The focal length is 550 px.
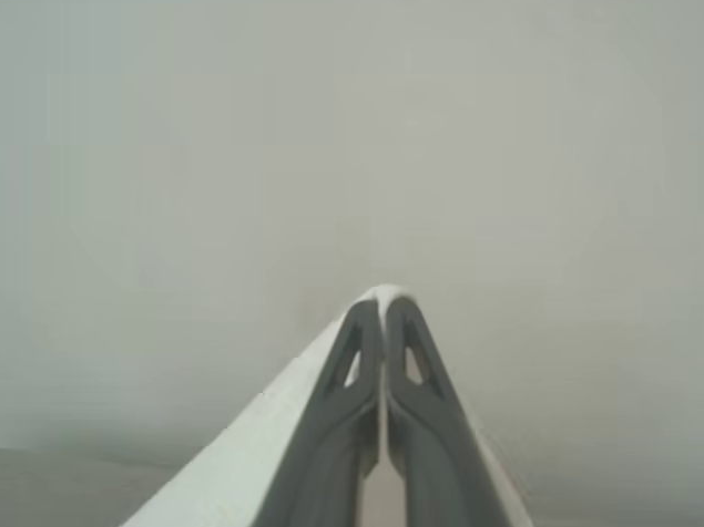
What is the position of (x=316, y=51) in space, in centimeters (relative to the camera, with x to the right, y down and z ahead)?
(-2.4, -14.9, 39.4)

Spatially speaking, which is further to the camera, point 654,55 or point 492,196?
point 492,196

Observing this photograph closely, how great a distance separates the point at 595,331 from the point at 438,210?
152 mm

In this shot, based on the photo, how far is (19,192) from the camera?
1.866 ft

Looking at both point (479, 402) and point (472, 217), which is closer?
point (472, 217)

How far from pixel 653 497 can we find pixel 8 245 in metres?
0.687

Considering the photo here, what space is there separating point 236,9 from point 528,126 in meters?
0.222

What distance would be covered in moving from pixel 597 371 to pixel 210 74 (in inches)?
14.96

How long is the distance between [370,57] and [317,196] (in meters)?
0.114

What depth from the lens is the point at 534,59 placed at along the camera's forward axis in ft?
1.116

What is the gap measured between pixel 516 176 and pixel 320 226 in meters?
0.163

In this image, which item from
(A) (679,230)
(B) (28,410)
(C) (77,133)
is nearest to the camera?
(A) (679,230)

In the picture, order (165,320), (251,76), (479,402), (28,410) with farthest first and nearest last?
(28,410)
(165,320)
(479,402)
(251,76)

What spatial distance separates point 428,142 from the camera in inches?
15.29

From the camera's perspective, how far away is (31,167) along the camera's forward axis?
21.56 inches

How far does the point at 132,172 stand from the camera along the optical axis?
19.79 inches

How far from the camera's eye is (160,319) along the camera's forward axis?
0.567 meters

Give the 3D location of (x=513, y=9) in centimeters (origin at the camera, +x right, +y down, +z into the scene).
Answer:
(10.0, -15.7, 33.4)

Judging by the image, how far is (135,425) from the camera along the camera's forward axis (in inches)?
25.91

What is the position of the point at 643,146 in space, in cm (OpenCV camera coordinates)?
(18.7, -7.6, 33.3)

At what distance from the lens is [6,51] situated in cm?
49.9

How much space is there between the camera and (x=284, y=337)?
1.688ft
